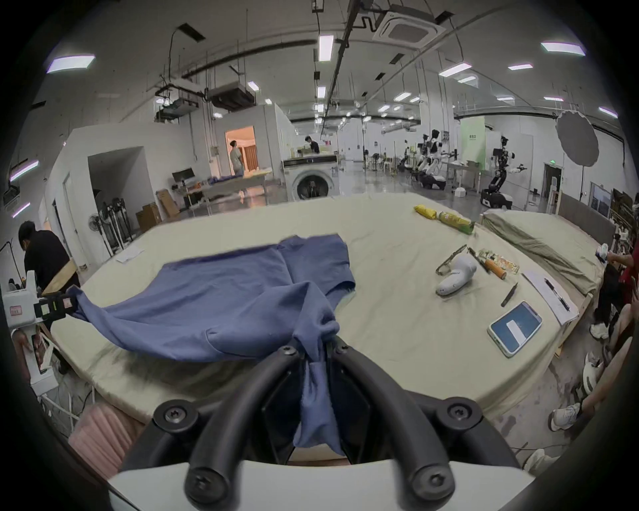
Quick one: depth of the point at column 205, row 158? Use millimetres. Format: JSON Answer: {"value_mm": 5163}
Estimate the camera's range to the point at column 182, row 196. Use millimetres. Format: JSON Answer: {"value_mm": 4894}
How far is it from the point at column 228, row 356 over to the point at column 193, row 270? Use millimetres. Format: JSON Answer: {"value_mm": 391}
